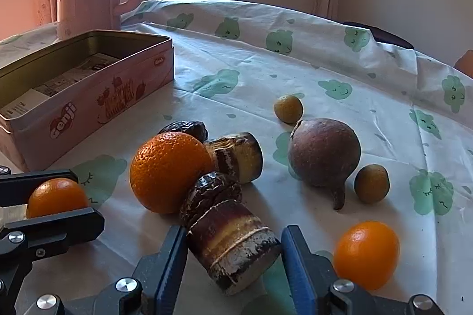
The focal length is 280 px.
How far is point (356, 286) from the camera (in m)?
0.074
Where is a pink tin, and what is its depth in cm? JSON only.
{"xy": [35, 108], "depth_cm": 15.2}
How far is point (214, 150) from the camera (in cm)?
15.8
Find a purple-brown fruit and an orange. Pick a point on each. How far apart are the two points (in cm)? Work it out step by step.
Purple-brown fruit: at (324, 148), depth ≈ 15.9 cm
Orange: at (170, 162), depth ≈ 13.3 cm
Difference across the image ≈ 8.6 cm
Depth difference = 15.9 − 13.3 = 2.6 cm
Straight-line distance = √(difference across the image² + depth difference²) = √(8.6² + 2.6²) = 9.0 cm
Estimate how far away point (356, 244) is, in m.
0.118
